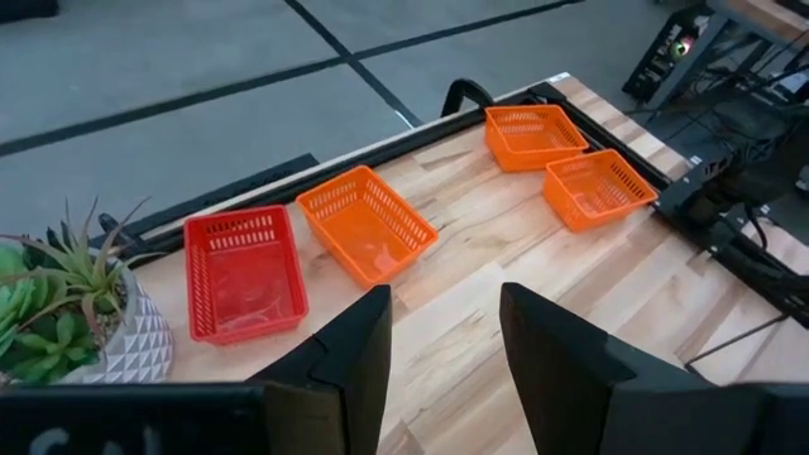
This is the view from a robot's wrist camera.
Q: what's the in-plane offset to the potted green plant seen at <63, 315> from the tool tip's line
In millimeters, please. Reply in plain English.
A: Relative to where the gripper currently aims, the potted green plant seen at <63, 315> lies 265 millimeters to the left and 104 millimeters down.
Q: Give the along-axis distance from the fingertip plane to the potted green plant seen at <63, 315>. In millimeters, please. Reply in plain English.
A: In the pointing direction, the distance still to close between the jaws and the potted green plant seen at <63, 315> is 162 millimeters.
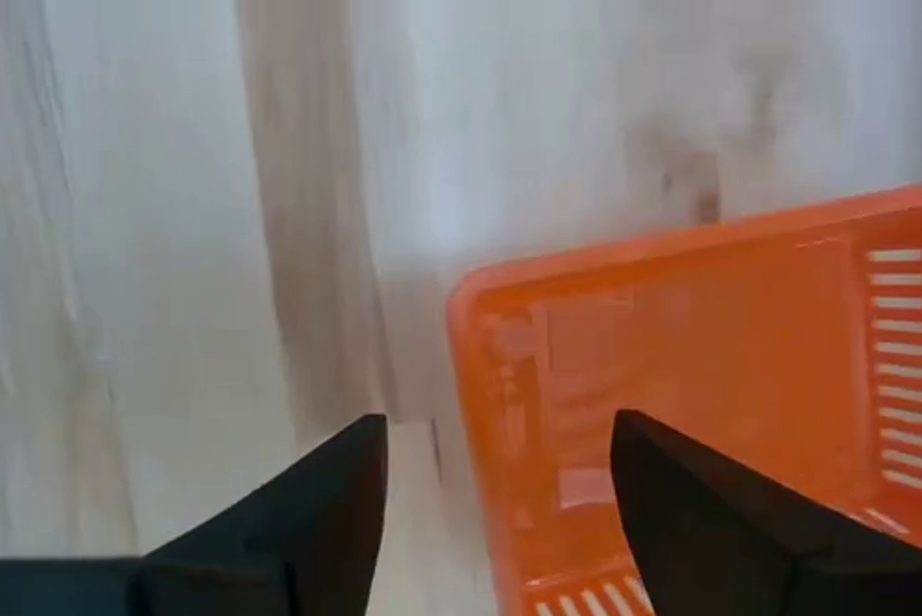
Q: Give the along-axis distance from the fingertip plane to the orange basket seen at <732, 370>. In millimeters, please. Reply in plain English.
A: In the pointing direction, the distance still to close between the jaws and the orange basket seen at <732, 370> is 69 millimeters.
